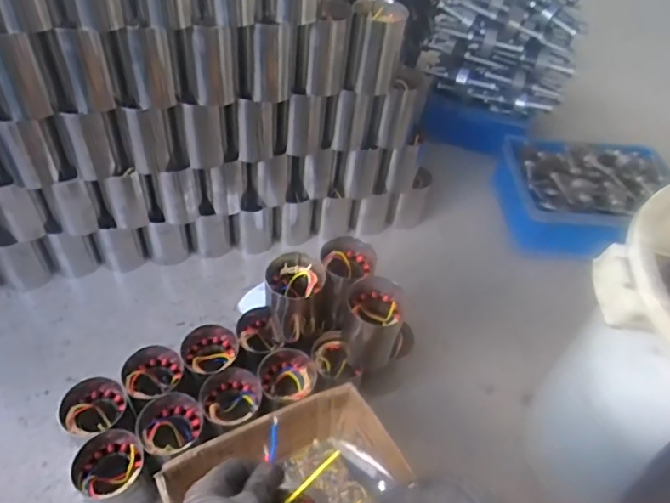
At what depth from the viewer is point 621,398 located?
23.95 inches

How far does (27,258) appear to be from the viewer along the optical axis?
950 millimetres

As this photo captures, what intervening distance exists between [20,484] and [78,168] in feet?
1.617

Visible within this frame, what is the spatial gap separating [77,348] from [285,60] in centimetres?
62.0

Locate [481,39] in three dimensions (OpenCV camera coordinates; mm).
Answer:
(342, -494, 1198)

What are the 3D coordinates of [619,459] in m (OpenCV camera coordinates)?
(0.338, 0.247, 0.610)

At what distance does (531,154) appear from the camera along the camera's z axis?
121.3 cm

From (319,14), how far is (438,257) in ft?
2.011

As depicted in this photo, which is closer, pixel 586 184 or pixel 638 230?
pixel 638 230

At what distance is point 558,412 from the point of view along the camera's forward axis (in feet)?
2.343

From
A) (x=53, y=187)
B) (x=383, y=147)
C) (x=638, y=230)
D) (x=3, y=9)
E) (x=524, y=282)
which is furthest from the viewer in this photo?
(x=524, y=282)

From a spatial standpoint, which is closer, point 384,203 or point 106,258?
point 106,258

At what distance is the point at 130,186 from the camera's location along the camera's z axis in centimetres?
91.7

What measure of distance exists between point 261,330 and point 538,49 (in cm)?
88.1

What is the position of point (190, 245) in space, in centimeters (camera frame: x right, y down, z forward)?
(-30.3, -1.2, 108.1)

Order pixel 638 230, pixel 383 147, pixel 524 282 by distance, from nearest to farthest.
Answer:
pixel 638 230 < pixel 383 147 < pixel 524 282

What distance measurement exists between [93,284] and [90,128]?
35.9 centimetres

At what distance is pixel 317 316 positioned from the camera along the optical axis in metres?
0.893

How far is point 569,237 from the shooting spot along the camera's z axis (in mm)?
1059

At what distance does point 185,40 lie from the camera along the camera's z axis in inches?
29.45

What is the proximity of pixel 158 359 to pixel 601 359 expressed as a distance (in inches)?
25.49

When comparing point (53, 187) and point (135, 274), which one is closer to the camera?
point (53, 187)

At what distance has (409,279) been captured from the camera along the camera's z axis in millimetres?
1183
